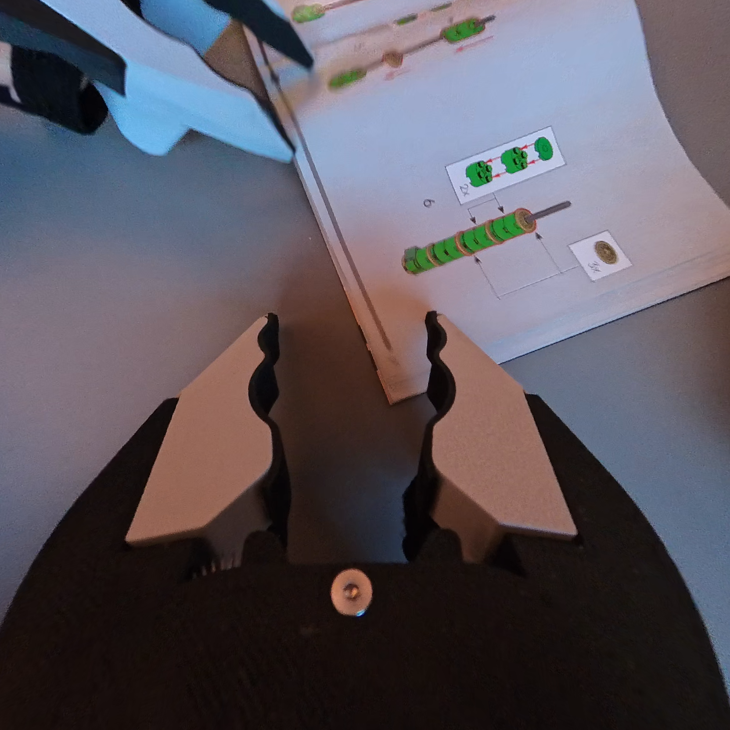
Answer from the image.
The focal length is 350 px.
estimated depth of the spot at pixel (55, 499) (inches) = 5.6
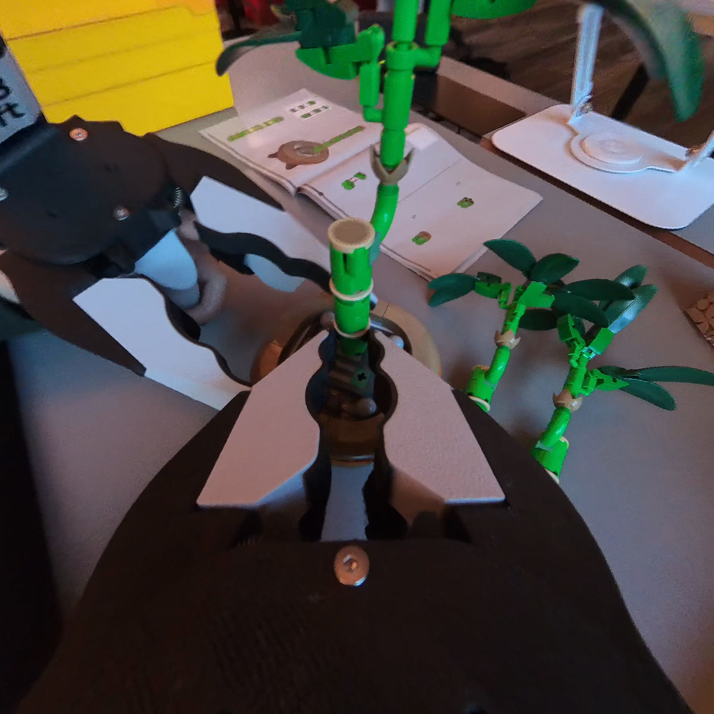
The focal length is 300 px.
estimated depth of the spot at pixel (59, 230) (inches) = 4.7
